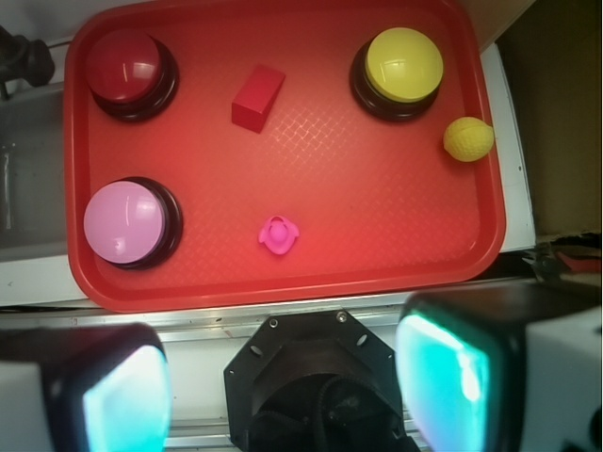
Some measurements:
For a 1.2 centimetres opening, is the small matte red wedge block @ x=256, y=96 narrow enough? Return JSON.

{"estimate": false}

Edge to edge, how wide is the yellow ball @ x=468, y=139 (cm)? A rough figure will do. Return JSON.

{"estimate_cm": 4}

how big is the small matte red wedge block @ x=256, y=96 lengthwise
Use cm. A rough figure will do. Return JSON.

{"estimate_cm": 6}

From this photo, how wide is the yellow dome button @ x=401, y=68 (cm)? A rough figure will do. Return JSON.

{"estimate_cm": 7}

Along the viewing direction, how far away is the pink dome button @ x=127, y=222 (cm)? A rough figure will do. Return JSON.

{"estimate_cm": 25}

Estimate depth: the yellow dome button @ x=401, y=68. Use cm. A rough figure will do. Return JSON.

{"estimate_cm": 26}

